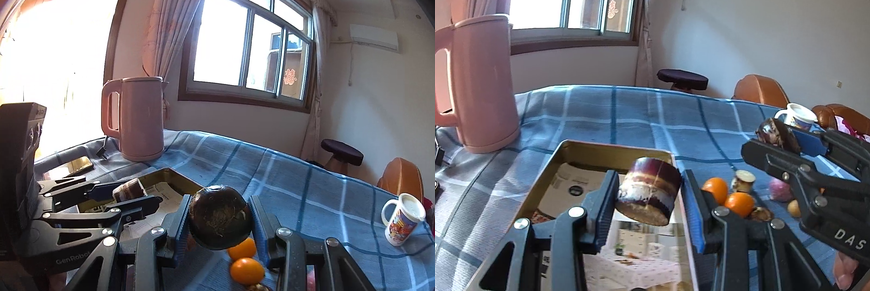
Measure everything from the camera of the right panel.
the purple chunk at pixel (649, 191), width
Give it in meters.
0.030
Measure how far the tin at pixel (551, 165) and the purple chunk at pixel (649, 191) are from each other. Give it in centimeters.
15.8
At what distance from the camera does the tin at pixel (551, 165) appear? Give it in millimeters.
200
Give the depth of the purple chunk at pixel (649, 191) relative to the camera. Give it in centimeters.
9.2
